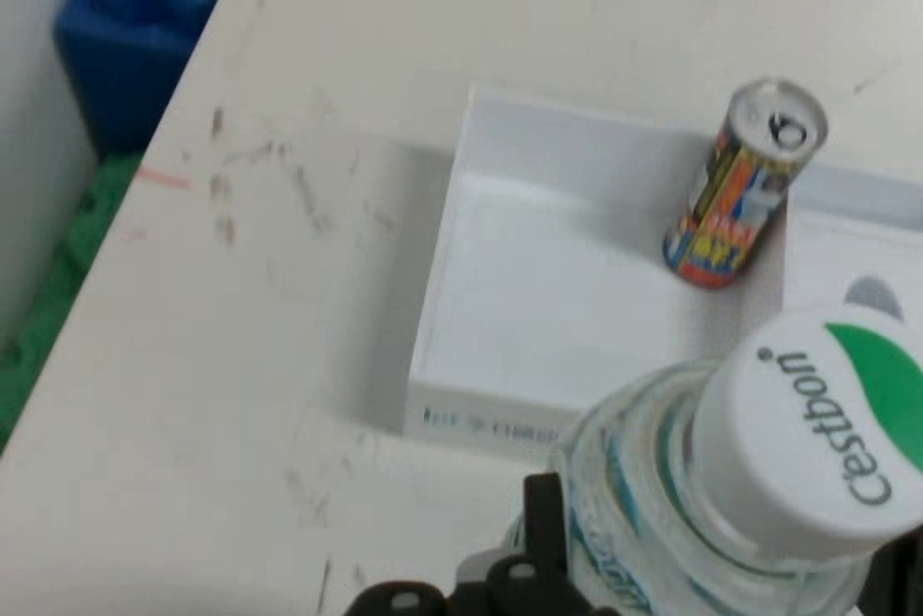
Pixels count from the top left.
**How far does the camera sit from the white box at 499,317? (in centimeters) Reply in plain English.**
The white box at 499,317 has a depth from the camera of 60.7 cm.

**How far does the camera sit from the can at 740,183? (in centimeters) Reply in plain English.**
The can at 740,183 has a depth from the camera of 54.9 cm.

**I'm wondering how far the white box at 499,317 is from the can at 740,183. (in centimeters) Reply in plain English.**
The can at 740,183 and the white box at 499,317 are 16.0 cm apart.

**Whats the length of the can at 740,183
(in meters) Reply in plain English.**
At full length, the can at 740,183 measures close to 0.135 m.

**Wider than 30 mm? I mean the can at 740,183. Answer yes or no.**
yes

